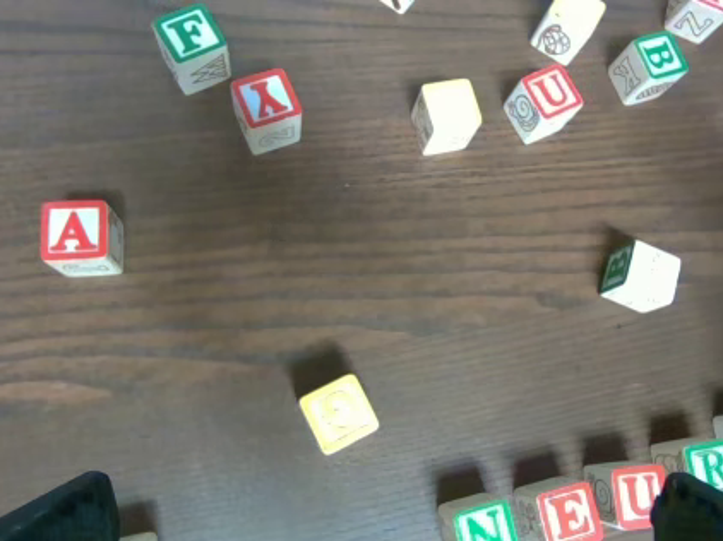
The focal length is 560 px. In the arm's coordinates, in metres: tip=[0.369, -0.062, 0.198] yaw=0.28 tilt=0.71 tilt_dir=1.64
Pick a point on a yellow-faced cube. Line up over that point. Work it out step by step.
Yellow-faced cube: at (340, 416)
Where the gripper would land: (307, 463)
Gap right in the image ~ 0.013 m
Gap up in the image ~ 0.023 m
Image right, in the arm's axes = (cos(yaw), sin(yaw)) = (cos(0.28), sin(0.28)) = (0.961, 0.276)
Image up, in the arm's axes = (-sin(yaw), cos(yaw)) = (-0.276, 0.961)
Move = gap right * image right + gap up * image up = 0.013 * (0.961, 0.276) + 0.023 * (-0.276, 0.961) = (0.006, 0.026) m
Target = tip + move = (0.369, -0.062) + (0.006, 0.026) = (0.375, -0.036) m
Distance to move = sqrt(0.006**2 + 0.026**2) = 0.027 m
Lined up before moving (within 0.02 m)? 0.027 >= 0.02, so no
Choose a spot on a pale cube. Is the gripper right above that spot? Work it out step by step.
Pale cube: at (641, 267)
Where the gripper would land: (307, 463)
Gap right in the image ~ 0.182 m
Gap up in the image ~ 0.108 m
Image right, in the arm's axes = (cos(yaw), sin(yaw)) = (cos(0.28), sin(0.28)) = (0.961, 0.276)
Image up, in the arm's axes = (-sin(yaw), cos(yaw)) = (-0.276, 0.961)
Move = gap right * image right + gap up * image up = 0.182 * (0.961, 0.276) + 0.108 * (-0.276, 0.961) = (0.145, 0.154) m
Target = tip + move = (0.369, -0.062) + (0.145, 0.154) = (0.514, 0.092) m
Distance to move = sqrt(0.145**2 + 0.154**2) = 0.212 m
Lined up (within 0.02 m)? 0.212 >= 0.02, so no
